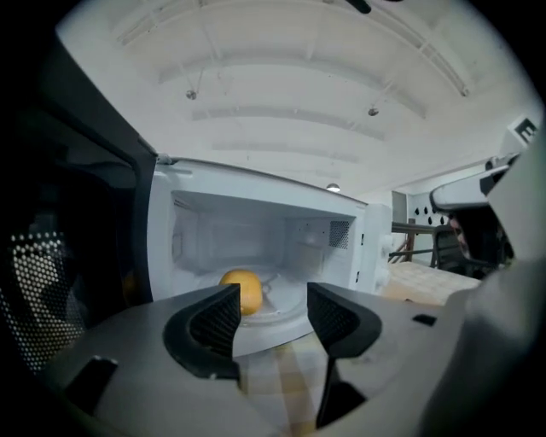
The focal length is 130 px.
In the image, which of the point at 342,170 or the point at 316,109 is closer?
the point at 316,109

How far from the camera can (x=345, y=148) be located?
3617 mm

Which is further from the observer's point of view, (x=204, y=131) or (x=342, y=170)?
(x=342, y=170)

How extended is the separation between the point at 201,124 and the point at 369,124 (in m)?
4.66

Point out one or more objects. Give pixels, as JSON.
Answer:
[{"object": "food", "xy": [243, 291]}]

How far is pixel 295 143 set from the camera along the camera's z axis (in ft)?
12.54

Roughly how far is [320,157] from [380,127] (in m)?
2.25

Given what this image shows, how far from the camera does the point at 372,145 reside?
315.0 centimetres

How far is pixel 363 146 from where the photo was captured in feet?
10.88

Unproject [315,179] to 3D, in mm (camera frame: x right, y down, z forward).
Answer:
(1984, -1886, 5927)

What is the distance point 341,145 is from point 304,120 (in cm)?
158.0

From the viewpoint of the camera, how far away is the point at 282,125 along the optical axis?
3.09 m

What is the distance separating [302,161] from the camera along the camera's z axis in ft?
15.61

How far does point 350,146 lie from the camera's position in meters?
3.49

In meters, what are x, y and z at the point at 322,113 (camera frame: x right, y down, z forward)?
(1.202, -2.639, 2.596)

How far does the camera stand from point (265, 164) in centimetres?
510.5

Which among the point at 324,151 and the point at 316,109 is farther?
the point at 324,151

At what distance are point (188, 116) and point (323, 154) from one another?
14.419 ft
